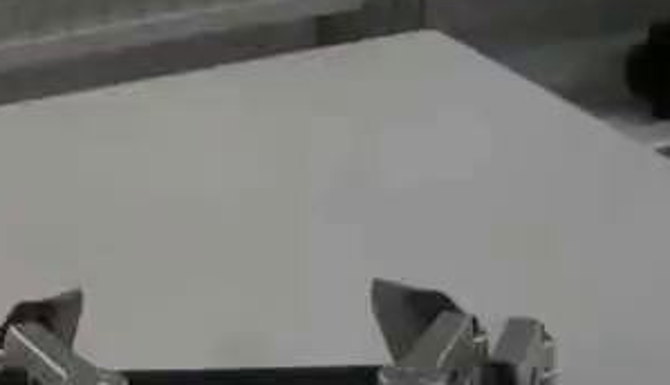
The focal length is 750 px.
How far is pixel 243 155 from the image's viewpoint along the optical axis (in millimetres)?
472

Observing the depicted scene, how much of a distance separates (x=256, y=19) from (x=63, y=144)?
69.8 cm

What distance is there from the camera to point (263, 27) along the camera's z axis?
149.0cm

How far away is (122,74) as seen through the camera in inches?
57.64

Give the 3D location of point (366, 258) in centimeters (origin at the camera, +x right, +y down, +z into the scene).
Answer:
(1.3, 3.0, 35.2)

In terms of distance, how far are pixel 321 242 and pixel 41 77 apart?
1.235 m

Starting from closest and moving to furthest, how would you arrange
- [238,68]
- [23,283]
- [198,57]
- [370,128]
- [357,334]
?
[357,334]
[23,283]
[370,128]
[238,68]
[198,57]

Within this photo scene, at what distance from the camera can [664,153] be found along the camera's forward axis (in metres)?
1.378

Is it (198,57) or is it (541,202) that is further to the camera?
(198,57)

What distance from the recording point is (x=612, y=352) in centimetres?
28.6

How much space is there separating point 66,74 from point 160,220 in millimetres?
1155

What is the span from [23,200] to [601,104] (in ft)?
4.647

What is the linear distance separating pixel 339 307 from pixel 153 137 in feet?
0.817

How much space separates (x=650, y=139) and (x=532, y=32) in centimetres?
38.8

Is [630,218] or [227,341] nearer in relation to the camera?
[227,341]

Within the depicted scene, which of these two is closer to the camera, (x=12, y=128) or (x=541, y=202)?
(x=541, y=202)

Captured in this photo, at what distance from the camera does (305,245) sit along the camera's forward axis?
36.8 cm

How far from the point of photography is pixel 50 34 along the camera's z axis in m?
1.106

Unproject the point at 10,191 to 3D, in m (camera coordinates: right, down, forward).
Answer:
(-0.207, 0.000, 0.449)

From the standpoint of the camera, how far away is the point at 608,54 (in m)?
1.735

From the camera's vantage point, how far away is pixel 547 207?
0.384 m

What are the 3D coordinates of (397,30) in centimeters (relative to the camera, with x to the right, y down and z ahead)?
(9.0, -24.4, 113.0)

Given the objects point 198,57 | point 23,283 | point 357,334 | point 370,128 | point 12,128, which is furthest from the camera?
point 198,57
